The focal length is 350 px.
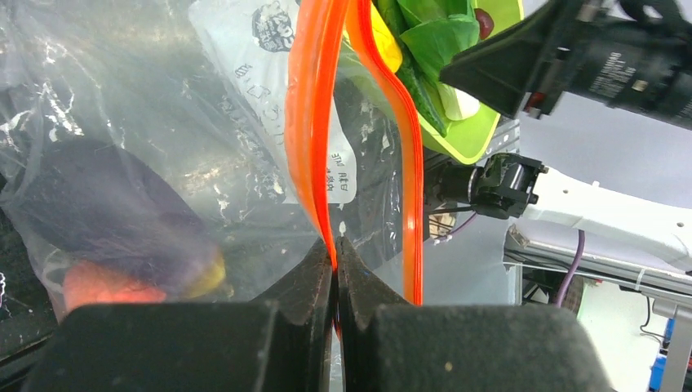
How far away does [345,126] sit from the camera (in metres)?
0.43

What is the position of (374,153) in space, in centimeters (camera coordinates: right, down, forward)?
(4.6, -6.1, 47.5)

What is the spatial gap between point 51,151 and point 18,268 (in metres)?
0.09

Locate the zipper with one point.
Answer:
(314, 122)

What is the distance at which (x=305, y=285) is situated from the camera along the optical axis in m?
0.09

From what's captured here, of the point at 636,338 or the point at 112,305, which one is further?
the point at 636,338

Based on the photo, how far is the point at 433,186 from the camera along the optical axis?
55.7 cm

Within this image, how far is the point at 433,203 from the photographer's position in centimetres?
56.4

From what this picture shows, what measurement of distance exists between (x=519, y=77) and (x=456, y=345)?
30.1cm

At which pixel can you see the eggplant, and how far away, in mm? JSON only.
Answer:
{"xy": [98, 212], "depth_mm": 265}

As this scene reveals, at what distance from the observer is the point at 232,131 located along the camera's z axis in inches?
13.32

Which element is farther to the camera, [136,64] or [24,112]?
[136,64]

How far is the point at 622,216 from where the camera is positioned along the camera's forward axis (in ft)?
1.39

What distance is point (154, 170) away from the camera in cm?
29.6

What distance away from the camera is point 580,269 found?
29.12 inches

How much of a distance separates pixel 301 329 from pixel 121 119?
11.67 inches

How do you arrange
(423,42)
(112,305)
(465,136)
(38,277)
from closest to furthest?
1. (112,305)
2. (38,277)
3. (423,42)
4. (465,136)

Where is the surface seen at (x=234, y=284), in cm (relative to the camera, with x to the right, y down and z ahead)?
(-10.9, 8.8, 36.6)

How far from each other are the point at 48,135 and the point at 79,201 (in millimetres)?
50
